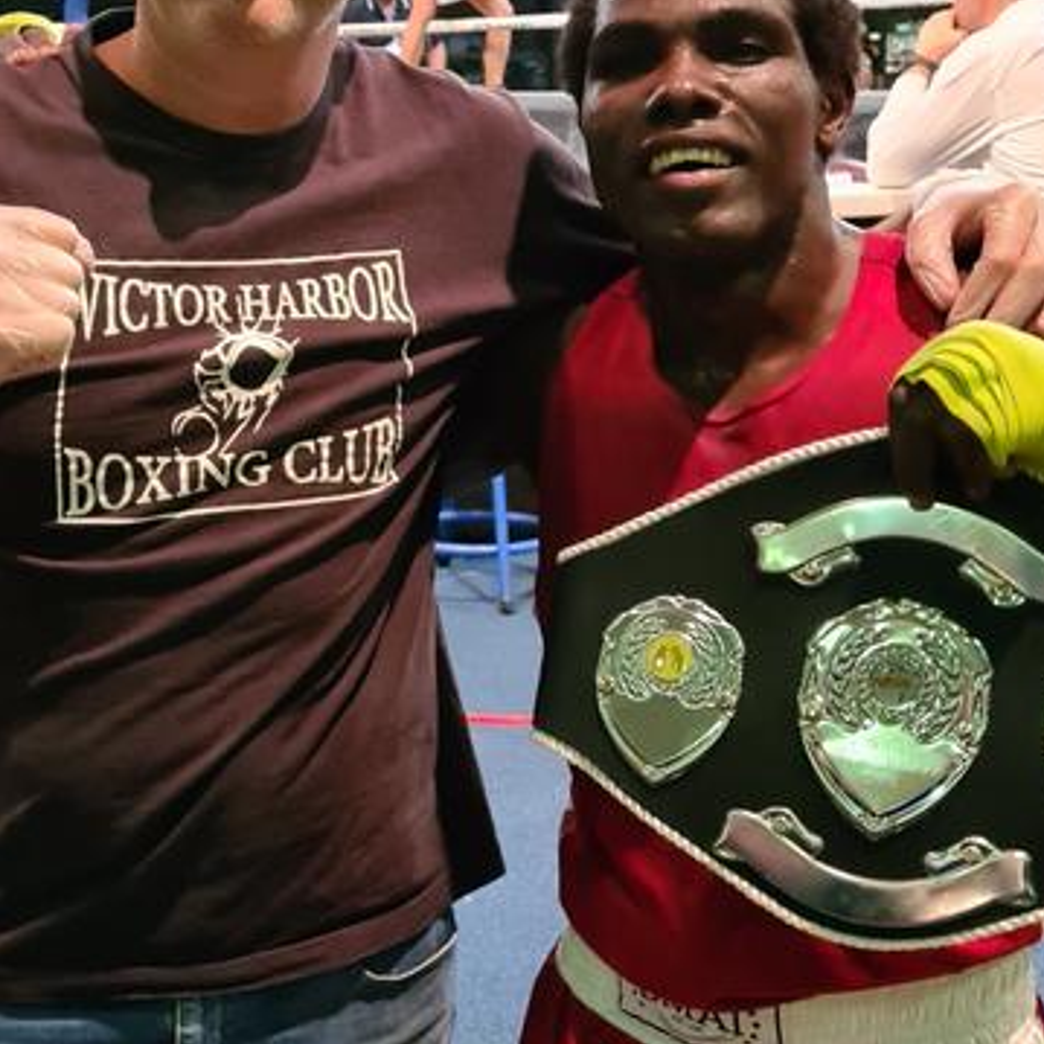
Prompt: What distance is there between the championship belt near (914, 696) and the brown t-shirt near (187, 507)? (Unit: m) Round it. Reply in plain English.
Response: I'd say 0.5 m.

Prompt: What distance is the championship belt near (914, 696) from the camera at? (Unit: m) Round it. Reply in plain English.
Response: The depth is 1.8 m.

